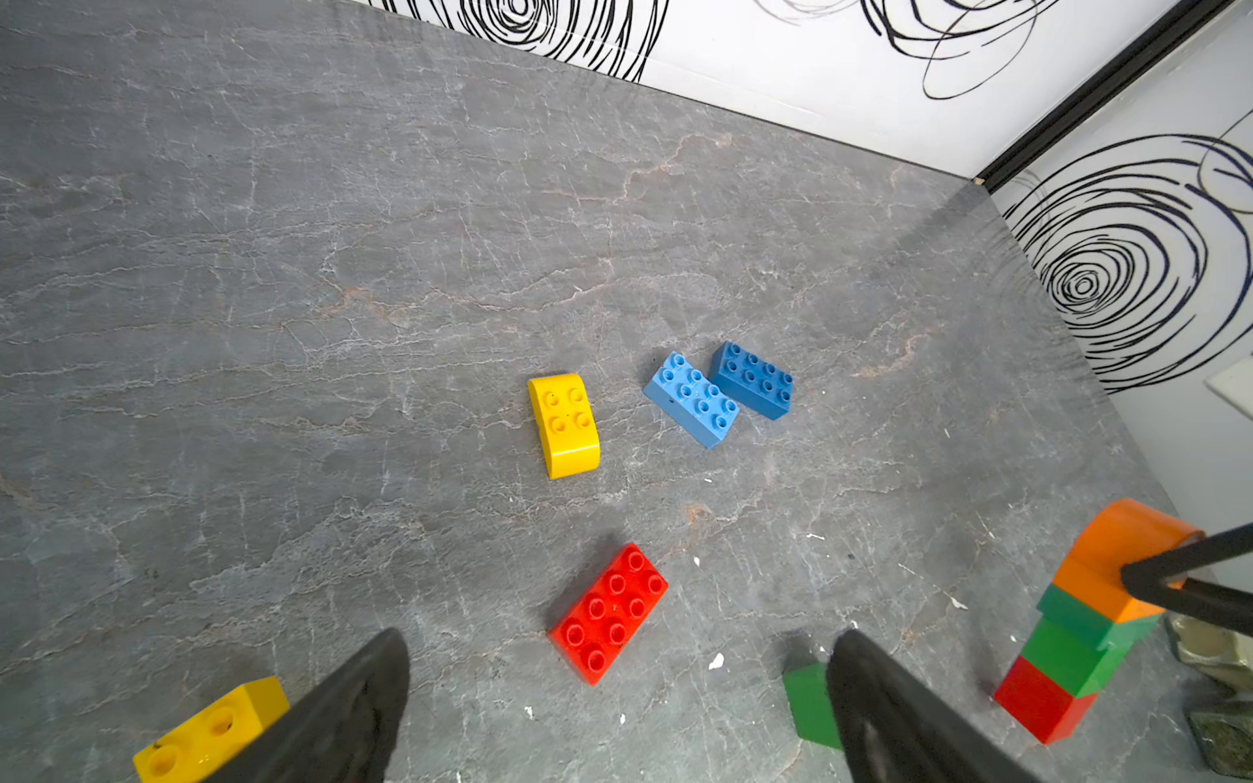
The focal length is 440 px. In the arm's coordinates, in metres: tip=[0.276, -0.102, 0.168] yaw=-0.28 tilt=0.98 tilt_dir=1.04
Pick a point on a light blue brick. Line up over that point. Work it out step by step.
Light blue brick: pixel (680, 389)
Where the gripper would land: (515, 638)
Error right in the image: about 0.096 m
Error up in the image: about 0.145 m
Image right, in the arm's axes = (cos(yaw), sin(yaw)) = (cos(-0.28), sin(-0.28)) = (0.961, -0.276)
Image up, in the arm's axes = (-sin(yaw), cos(yaw)) = (0.276, 0.961)
Move = error right * image right + error up * image up = 0.096 * (0.961, -0.276) + 0.145 * (0.276, 0.961) = (0.132, 0.113) m
Target = tip + move = (0.276, -0.102) + (0.132, 0.113) = (0.408, 0.011) m
Distance to move = sqrt(0.132^2 + 0.113^2) = 0.174 m
Already lined up (within 0.02 m)? 0.174 >= 0.02, so no
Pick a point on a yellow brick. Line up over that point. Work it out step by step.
Yellow brick: pixel (558, 395)
Where the gripper would land: (515, 638)
Error right in the image: about 0.011 m
Error up in the image: about 0.127 m
Image right, in the arm's axes = (cos(yaw), sin(yaw)) = (cos(-0.28), sin(-0.28)) = (0.961, -0.276)
Image up, in the arm's axes = (-sin(yaw), cos(yaw)) = (0.276, 0.961)
Move = error right * image right + error up * image up = 0.011 * (0.961, -0.276) + 0.127 * (0.276, 0.961) = (0.046, 0.119) m
Target = tip + move = (0.276, -0.102) + (0.046, 0.119) = (0.322, 0.017) m
Distance to move = sqrt(0.046^2 + 0.119^2) = 0.128 m
Already lined up (within 0.02 m)? 0.128 >= 0.02, so no
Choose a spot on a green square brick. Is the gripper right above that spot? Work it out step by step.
Green square brick: pixel (806, 680)
Where the gripper would land: (515, 638)
Error right in the image: about 0.168 m
Error up in the image: about -0.020 m
Image right, in the arm's axes = (cos(yaw), sin(yaw)) = (cos(-0.28), sin(-0.28)) = (0.961, -0.276)
Image up, in the arm's axes = (-sin(yaw), cos(yaw)) = (0.276, 0.961)
Move = error right * image right + error up * image up = 0.168 * (0.961, -0.276) + (-0.020) * (0.276, 0.961) = (0.156, -0.066) m
Target = tip + move = (0.276, -0.102) + (0.156, -0.066) = (0.432, -0.168) m
Distance to move = sqrt(0.156^2 + (-0.066)^2) = 0.169 m
Lined up (within 0.02 m)? 0.169 >= 0.02, so no
